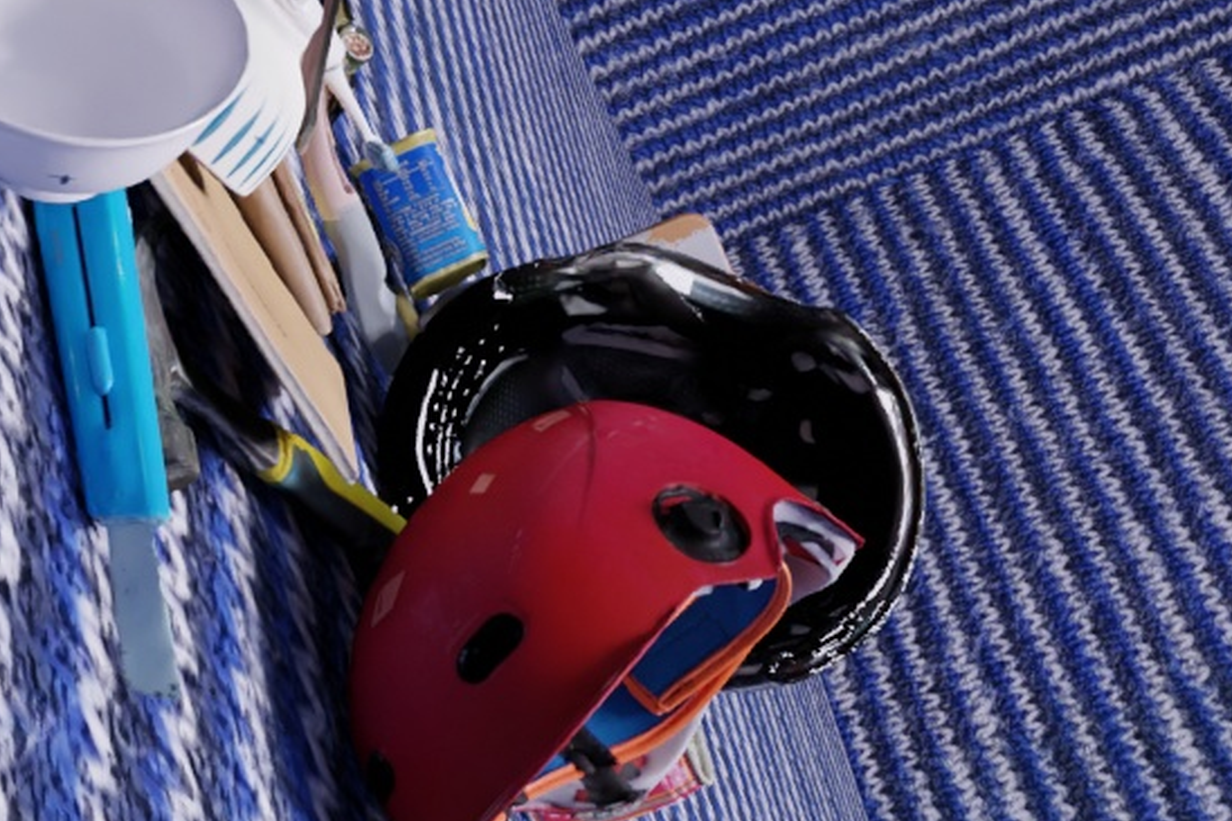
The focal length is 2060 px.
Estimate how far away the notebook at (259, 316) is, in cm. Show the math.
Endpoints: (169, 164), (358, 466)
Real span ≈ 14.8 cm
Span in pixels = √((358 − 169)² + (466 − 164)²) = 356 px
Depth = focal length × real span / span in pixels = 2060 × 14.8 / 356 = 85.6 cm
